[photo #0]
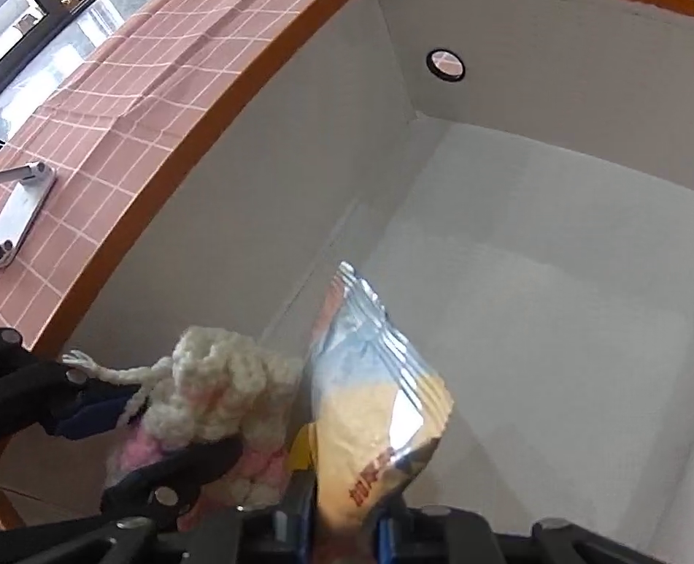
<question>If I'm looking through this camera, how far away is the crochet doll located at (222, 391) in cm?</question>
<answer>~16.9 cm</answer>
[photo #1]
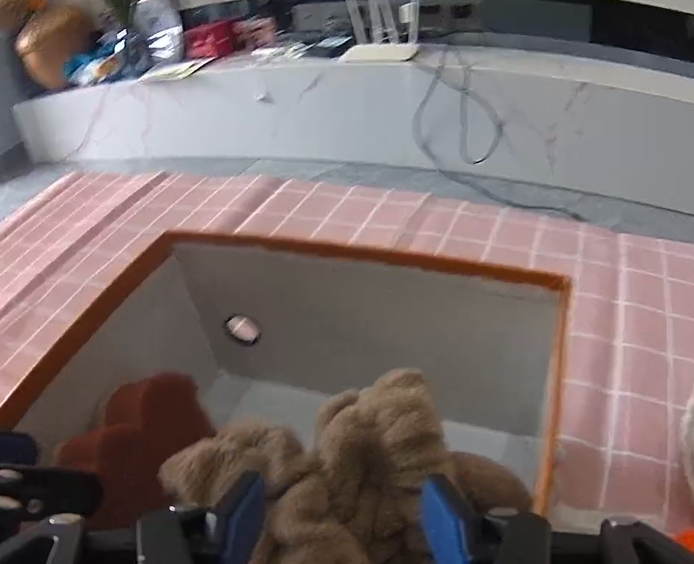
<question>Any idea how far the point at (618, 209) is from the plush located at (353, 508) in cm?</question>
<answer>~131.6 cm</answer>
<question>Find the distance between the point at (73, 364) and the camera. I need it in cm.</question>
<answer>~23.8 cm</answer>
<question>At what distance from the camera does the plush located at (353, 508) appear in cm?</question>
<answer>~19.1 cm</answer>
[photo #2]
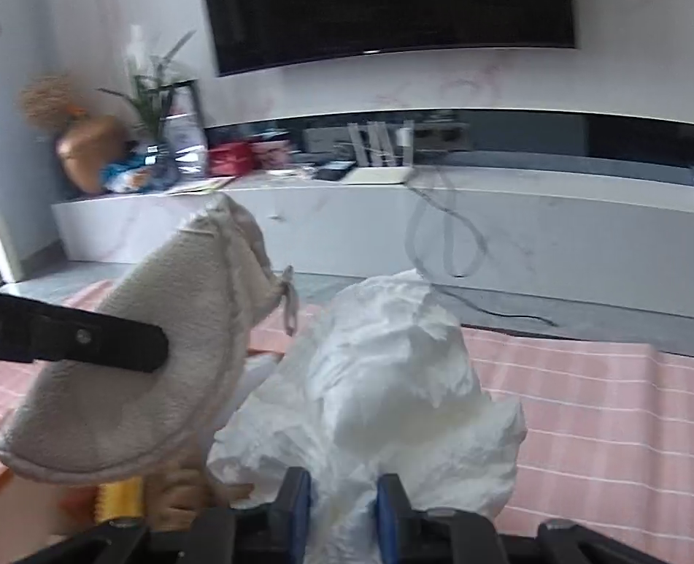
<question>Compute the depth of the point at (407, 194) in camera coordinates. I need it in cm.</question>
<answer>~157.7 cm</answer>
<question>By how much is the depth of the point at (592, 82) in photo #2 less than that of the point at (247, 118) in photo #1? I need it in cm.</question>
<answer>22.0 cm</answer>
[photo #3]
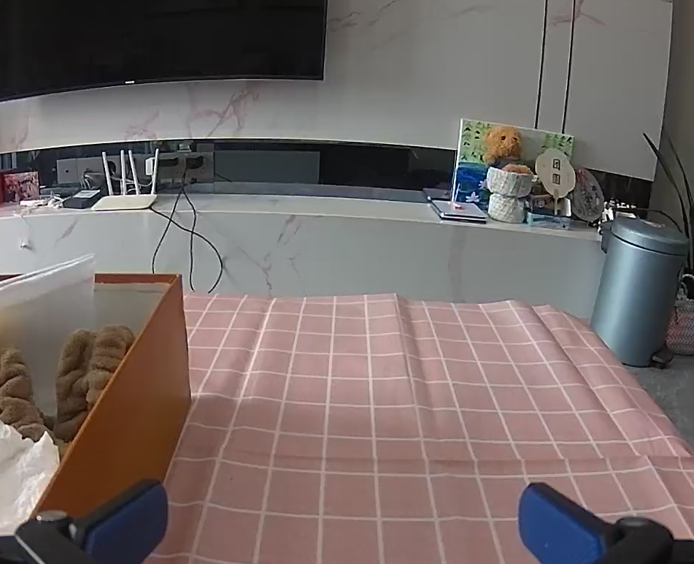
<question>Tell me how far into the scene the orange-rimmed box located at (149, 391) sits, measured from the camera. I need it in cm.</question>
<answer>~33.7 cm</answer>
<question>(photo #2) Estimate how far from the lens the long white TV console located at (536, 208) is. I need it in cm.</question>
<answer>~141.5 cm</answer>
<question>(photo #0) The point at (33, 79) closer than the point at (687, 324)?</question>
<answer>Nope</answer>
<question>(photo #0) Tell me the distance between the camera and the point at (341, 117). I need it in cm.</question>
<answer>~28.1 cm</answer>
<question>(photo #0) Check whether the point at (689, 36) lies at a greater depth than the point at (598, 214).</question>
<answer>Nope</answer>
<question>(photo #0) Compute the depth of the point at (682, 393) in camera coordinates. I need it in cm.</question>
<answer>~20.2 cm</answer>
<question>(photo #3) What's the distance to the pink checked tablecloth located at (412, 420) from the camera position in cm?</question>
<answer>~45.2 cm</answer>
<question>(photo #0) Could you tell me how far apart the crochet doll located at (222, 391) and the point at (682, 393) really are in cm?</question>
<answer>~19.0 cm</answer>
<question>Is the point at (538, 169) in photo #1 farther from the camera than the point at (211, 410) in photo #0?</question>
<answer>Yep</answer>
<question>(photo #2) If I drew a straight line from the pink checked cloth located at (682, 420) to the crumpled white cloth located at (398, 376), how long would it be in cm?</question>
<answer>~42.4 cm</answer>
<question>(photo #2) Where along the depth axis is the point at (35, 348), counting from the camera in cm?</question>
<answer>~15.1 cm</answer>
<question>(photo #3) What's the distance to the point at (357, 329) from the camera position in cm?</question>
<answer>~61.8 cm</answer>
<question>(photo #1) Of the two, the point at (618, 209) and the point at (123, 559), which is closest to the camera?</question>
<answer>The point at (123, 559)</answer>
